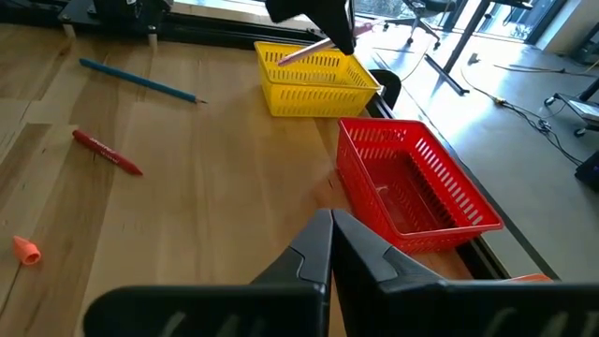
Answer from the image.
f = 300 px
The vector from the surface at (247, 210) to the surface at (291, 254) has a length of 221 millimetres.
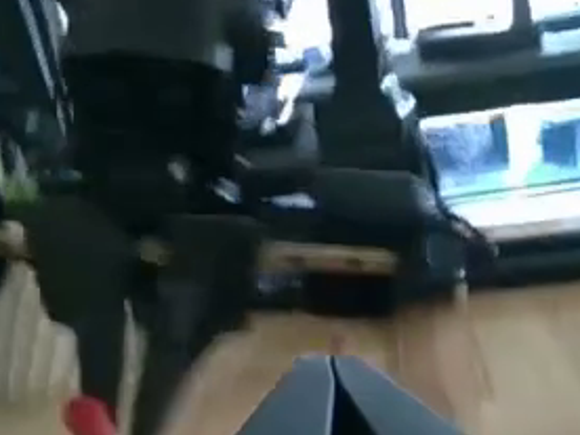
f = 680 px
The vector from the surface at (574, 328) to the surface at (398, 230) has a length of 321 millimetres.
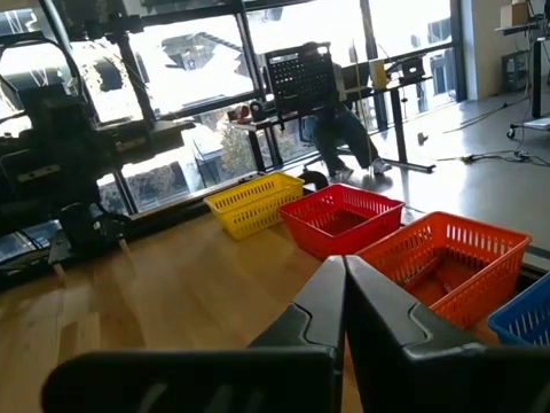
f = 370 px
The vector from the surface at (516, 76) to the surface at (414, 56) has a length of 3252 millimetres.
